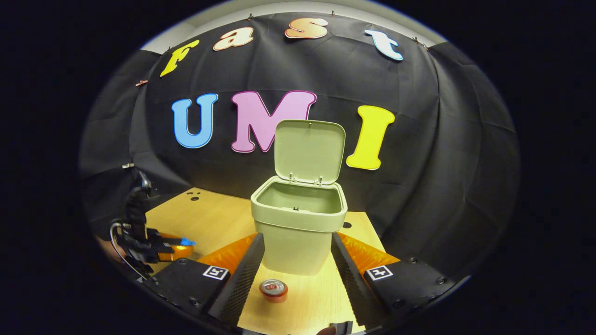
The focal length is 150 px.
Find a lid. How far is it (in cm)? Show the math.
Position in the image: (309, 138)
Opposite edges: (274, 147), (342, 154)
Apparent size = sqrt((342 - 274)^2 + (154 - 147)^2) = 68 px
Physical size ≈ 19.2 cm
Distance = focal length * physical size / apparent size = 150 * 19.2 / 68 = 42.4 cm
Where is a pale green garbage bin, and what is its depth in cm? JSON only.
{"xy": [299, 227], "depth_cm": 25.7}
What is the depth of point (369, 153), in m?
0.55
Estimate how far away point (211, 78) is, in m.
0.47
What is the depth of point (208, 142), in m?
0.61
